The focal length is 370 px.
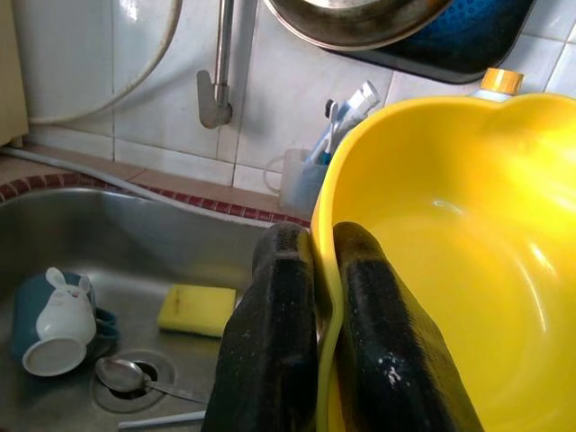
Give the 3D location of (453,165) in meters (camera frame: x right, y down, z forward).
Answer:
(0.065, -0.020, 0.146)

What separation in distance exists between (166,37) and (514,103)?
0.410 m

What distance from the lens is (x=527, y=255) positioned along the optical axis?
0.151 m

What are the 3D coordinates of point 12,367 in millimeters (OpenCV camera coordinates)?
(-293, 160, 378)

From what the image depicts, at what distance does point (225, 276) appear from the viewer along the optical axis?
0.512 meters

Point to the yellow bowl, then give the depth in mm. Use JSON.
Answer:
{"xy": [450, 270], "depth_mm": 151}

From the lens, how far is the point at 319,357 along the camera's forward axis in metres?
0.068

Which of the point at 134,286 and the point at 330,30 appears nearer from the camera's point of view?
the point at 330,30

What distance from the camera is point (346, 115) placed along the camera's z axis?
418mm

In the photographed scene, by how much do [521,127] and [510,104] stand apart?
0.015 metres

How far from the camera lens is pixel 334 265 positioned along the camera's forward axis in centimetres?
7.7

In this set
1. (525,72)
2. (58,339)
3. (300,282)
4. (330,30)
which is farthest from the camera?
(525,72)

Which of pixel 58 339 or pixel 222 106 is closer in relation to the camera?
pixel 58 339

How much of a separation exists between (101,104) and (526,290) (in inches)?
21.39

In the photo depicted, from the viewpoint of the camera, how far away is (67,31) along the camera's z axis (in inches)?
19.16

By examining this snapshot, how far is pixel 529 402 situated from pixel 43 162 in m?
0.571

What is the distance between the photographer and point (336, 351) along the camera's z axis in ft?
0.228

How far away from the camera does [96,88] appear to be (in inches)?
20.18
